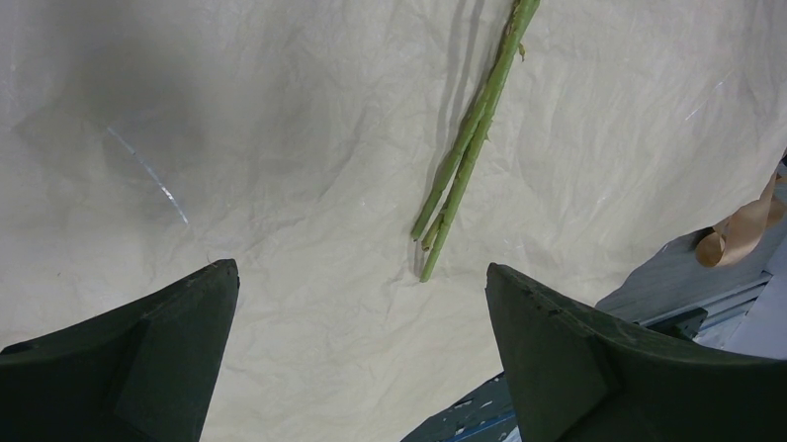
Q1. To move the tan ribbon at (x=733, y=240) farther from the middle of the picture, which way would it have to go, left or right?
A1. right

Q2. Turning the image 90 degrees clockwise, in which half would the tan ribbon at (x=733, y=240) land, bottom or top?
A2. bottom

